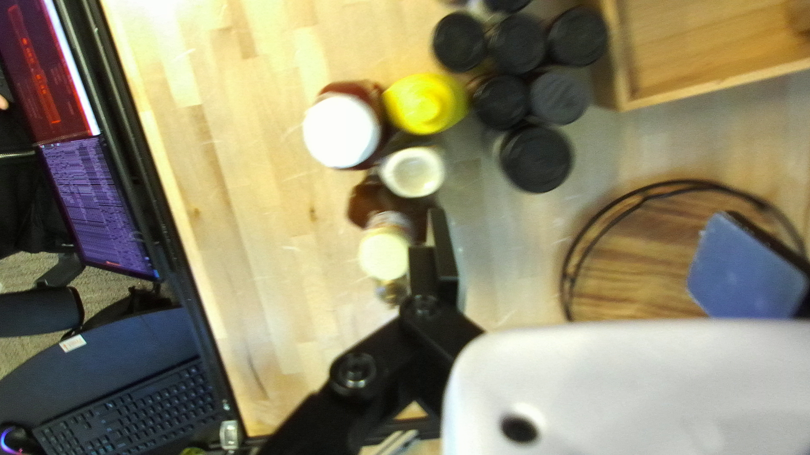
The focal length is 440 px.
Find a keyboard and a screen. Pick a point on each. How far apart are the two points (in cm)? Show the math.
Keyboard: at (126, 409), depth ≈ 84.0 cm
Screen: at (97, 203), depth ≈ 53.0 cm
Gap in the image plane ≈ 40.7 cm
Depth gap = 84.0 − 53.0 = 31.0 cm
Distance = √(gap in the image plane² + depth gap²) = √(40.7² + 31.0²) = 51.2 cm
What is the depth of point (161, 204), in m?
0.509
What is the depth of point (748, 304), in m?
0.127
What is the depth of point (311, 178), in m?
0.493
